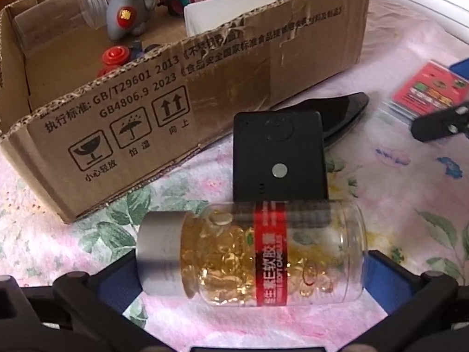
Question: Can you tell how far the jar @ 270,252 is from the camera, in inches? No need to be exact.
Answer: About 5 inches from the camera.

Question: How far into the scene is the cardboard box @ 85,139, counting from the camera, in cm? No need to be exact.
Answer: Close to 15 centimeters.

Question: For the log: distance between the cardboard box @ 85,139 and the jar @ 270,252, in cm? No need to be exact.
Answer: 10 centimeters or so.

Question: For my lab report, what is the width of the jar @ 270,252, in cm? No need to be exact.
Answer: Roughly 4 centimeters.

